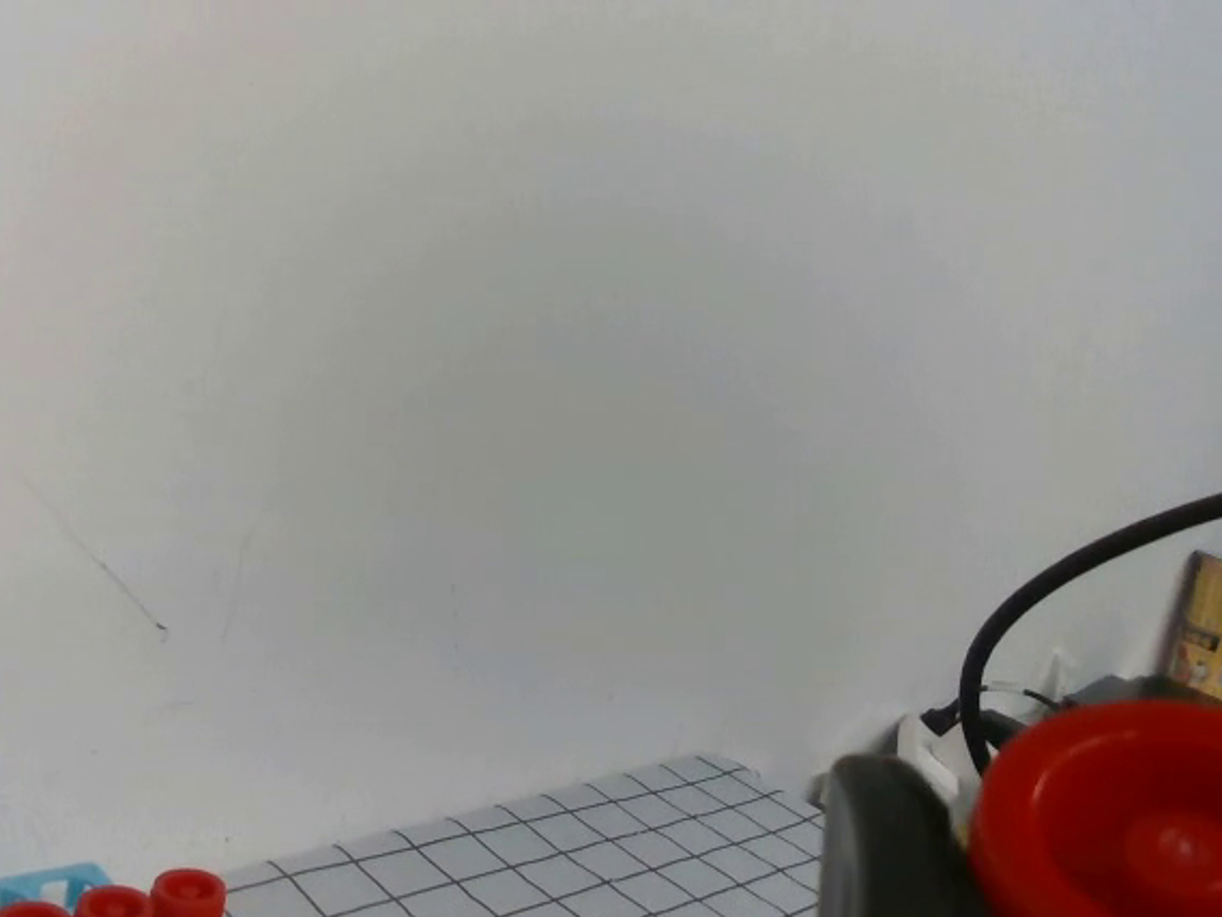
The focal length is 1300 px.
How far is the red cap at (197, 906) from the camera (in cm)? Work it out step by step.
True size ≈ 2.6 cm
Edges: (153, 906), (224, 906)
Size in the image = 224 − 153 = 71 px
Depth = focal length × true size ÷ size in the image = 1300 × 2.6 ÷ 71 = 47.6 cm
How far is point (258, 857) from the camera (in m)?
0.746
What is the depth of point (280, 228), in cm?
61.2
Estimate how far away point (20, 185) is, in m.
0.528
